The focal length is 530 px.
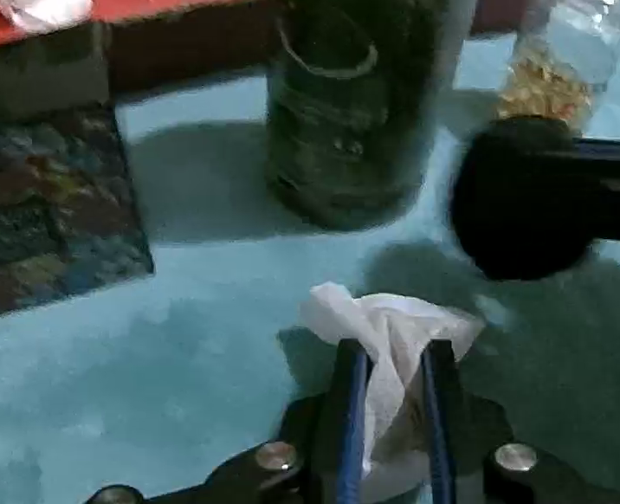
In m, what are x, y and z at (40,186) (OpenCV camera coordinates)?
(-0.065, -0.014, 0.115)

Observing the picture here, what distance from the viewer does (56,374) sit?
0.439 feet

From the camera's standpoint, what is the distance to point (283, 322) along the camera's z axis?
0.491 ft

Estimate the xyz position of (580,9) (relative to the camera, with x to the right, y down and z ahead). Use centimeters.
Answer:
(9.6, -8.8, 16.0)

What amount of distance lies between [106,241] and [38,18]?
0.149m

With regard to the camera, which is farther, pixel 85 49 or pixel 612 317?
pixel 612 317

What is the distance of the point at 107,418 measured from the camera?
0.419 feet

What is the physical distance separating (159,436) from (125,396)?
0.048ft

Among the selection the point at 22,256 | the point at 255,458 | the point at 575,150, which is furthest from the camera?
the point at 22,256

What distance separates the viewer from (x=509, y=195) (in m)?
0.117

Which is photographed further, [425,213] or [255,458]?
[425,213]

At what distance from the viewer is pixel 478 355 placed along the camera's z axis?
14.4cm

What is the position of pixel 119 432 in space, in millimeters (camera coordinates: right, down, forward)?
(-50, 46, 126)

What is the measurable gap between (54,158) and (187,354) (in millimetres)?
62

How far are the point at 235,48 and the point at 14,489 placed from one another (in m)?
0.184

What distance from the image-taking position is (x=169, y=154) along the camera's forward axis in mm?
191

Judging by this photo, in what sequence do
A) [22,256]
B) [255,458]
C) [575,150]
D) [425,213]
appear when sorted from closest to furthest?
[255,458] → [575,150] → [22,256] → [425,213]

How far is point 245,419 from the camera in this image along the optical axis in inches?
5.14

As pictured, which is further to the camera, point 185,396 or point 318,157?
point 318,157

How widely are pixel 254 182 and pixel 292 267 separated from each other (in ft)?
0.128

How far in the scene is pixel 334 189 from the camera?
161 millimetres

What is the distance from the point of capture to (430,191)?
187 millimetres

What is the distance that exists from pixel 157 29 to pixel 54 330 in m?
0.116
